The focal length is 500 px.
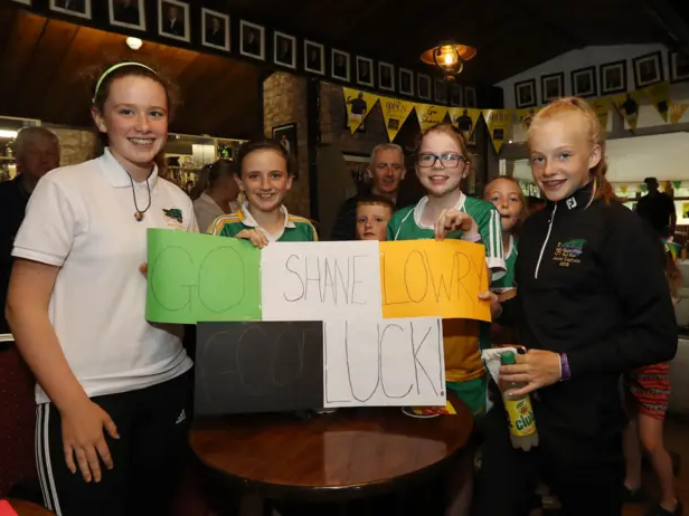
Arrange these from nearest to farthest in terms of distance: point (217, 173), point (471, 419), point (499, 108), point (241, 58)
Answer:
point (471, 419), point (217, 173), point (241, 58), point (499, 108)

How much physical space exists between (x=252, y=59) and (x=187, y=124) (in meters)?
2.10

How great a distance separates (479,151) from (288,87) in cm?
323

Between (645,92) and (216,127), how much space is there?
17.3 feet

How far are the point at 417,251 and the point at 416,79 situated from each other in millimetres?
5223

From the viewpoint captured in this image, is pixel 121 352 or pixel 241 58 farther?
pixel 241 58

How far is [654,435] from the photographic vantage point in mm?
2123

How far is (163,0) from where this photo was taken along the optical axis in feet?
12.6

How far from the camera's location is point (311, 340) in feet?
4.26

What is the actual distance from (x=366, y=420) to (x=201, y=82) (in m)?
5.47

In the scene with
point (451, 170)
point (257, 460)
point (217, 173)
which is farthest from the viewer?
point (217, 173)

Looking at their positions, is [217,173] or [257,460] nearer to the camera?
[257,460]

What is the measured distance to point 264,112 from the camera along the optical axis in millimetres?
5445

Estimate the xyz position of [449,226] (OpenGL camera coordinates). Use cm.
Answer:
(29, 9, -140)

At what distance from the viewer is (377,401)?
1281mm

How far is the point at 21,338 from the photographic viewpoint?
1092 millimetres

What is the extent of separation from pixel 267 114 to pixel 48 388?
15.5ft

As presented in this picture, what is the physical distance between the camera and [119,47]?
4.87 m

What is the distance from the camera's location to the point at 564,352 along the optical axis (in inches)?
49.0

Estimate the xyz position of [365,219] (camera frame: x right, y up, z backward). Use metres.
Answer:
(0.09, 0.17, -2.26)

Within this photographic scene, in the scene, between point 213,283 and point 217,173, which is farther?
point 217,173

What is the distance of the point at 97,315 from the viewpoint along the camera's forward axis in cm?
117

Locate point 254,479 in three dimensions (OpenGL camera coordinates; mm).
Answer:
(-187, -461, -1034)
